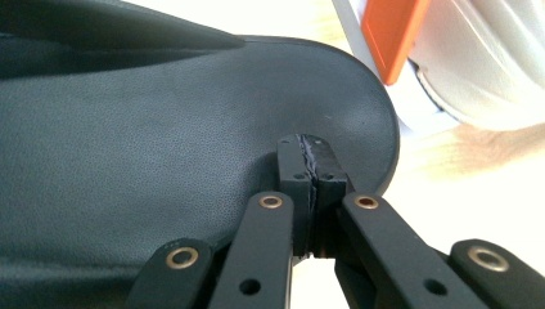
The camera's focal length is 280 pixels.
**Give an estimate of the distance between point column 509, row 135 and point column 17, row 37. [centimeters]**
It's about 26.6cm.

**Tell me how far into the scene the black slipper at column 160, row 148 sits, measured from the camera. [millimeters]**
Close to 103mm.

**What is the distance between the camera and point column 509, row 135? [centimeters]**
18.6cm or so.

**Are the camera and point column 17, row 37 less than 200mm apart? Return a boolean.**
True

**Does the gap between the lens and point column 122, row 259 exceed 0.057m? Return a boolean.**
True

